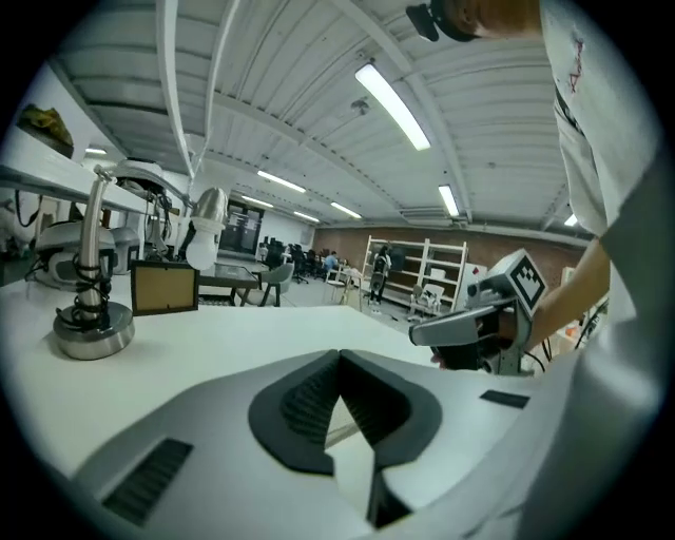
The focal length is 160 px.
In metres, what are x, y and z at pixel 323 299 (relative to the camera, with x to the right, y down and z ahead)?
(-0.254, 0.739, 3.487)

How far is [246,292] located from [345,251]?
4986 mm

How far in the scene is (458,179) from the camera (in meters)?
2.073

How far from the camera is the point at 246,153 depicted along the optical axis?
9.566ft

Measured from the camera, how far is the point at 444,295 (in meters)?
3.650

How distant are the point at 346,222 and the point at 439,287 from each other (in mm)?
4000

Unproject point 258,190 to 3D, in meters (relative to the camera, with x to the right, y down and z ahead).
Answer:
(-2.638, -2.644, 4.934)

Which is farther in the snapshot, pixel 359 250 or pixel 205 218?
pixel 359 250

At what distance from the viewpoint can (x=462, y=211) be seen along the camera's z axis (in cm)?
334.4

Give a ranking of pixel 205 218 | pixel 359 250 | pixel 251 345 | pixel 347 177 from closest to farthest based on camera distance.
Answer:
1. pixel 205 218
2. pixel 251 345
3. pixel 347 177
4. pixel 359 250

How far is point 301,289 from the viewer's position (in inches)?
153.05

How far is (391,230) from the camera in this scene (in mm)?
5106

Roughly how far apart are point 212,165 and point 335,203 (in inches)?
147.08

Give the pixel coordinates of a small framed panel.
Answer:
(162,288)

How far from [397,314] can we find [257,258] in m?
4.658

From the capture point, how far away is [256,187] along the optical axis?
15.870ft

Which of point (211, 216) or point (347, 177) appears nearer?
point (211, 216)

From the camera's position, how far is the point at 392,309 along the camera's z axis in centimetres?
378.2
